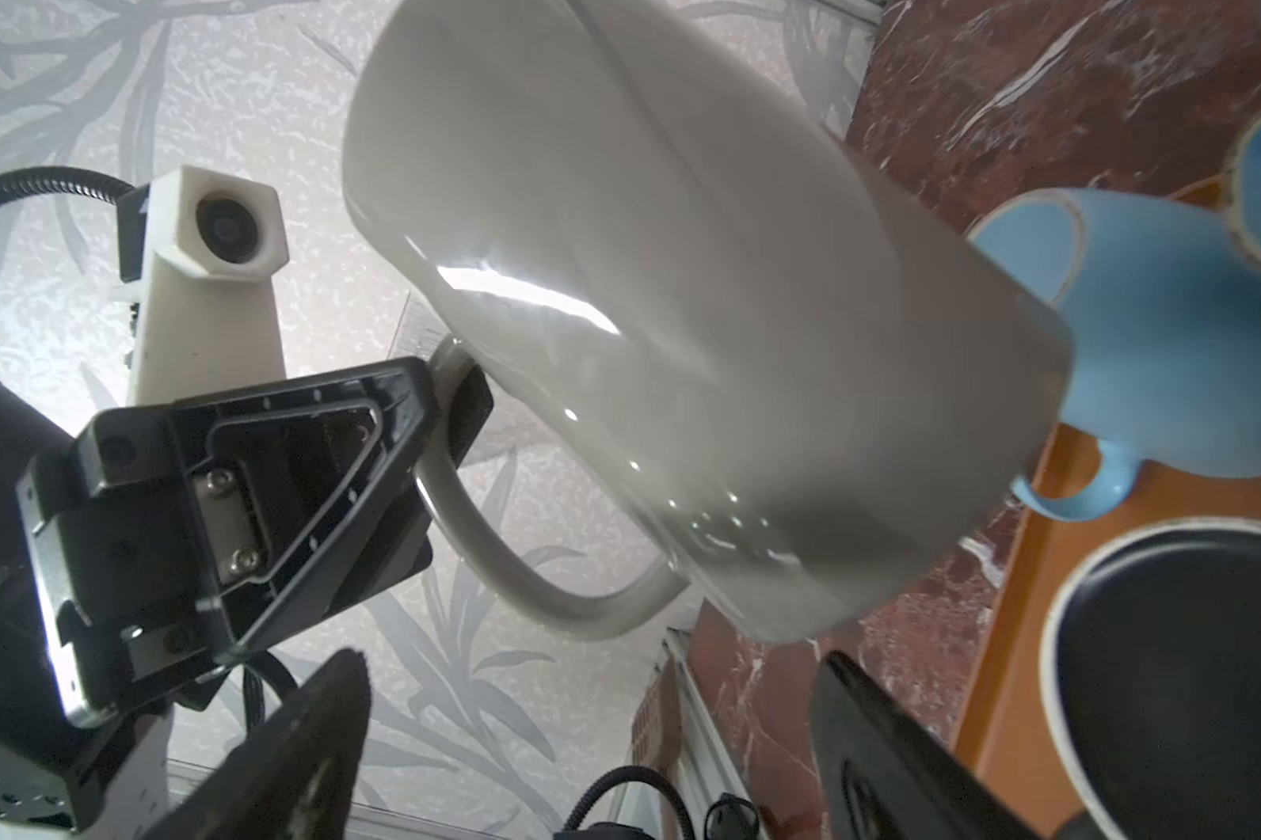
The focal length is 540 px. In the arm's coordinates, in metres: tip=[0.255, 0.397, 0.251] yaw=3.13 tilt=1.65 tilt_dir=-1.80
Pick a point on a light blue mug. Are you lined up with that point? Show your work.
Light blue mug: at (1205, 386)
Spot straight below the gripper: right of the image
Error right in the image ≈ 0.092 m (measured in the arm's xy plane; from this camera angle, the point appears left of the landing spot)
Error up in the image ≈ 0.079 m
Image right, in the arm's axes = (cos(yaw), sin(yaw)) = (cos(3.13), sin(3.13)) = (-1.000, 0.012)
Image up, in the arm's axes = (-sin(yaw), cos(yaw)) = (-0.012, -1.000)
Move = error right × image right + error up × image up = 0.092 × (-1.000, 0.012) + 0.079 × (-0.012, -1.000) = (-0.093, -0.078) m
New position = tip + move = (0.255, 0.397) + (-0.093, -0.078) = (0.162, 0.319) m
Length of the move = √((-0.093)² + (-0.078)²) = 0.121 m
Lined up (within 0.02 m)? 0.121 ≥ 0.02, so no
